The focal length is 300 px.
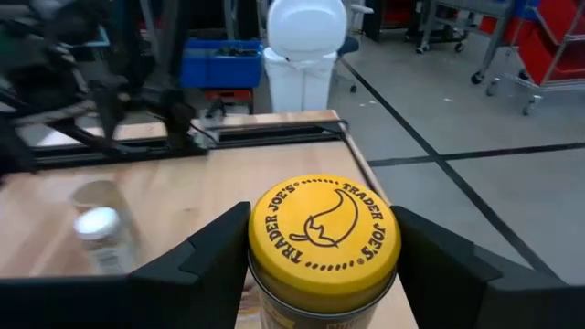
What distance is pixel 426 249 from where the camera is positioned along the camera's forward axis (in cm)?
7.9

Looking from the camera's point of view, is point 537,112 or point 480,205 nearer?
point 480,205

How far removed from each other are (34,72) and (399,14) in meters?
4.768

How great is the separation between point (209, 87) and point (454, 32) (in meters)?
3.576

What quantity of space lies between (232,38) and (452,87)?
2.143 metres

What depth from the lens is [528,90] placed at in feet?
8.788

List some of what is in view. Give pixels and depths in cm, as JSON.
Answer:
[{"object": "yellow-lidded jar", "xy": [324, 239], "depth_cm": 8.6}]

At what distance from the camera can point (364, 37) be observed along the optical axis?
4.479 meters

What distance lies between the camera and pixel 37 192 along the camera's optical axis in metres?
0.577

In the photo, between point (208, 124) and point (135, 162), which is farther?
point (208, 124)

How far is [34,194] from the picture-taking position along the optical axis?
57.5 centimetres

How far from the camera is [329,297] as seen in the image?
7.7 cm

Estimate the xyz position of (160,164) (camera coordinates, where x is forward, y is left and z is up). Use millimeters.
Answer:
(647, 291, 4)

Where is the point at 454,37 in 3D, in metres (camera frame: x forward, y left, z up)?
(3.954, -2.166, 1.736)

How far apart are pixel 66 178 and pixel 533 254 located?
1.727m

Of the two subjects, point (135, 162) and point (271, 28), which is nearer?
point (135, 162)

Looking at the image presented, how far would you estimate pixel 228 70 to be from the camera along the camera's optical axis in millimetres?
1958

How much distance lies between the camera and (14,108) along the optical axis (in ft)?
1.129
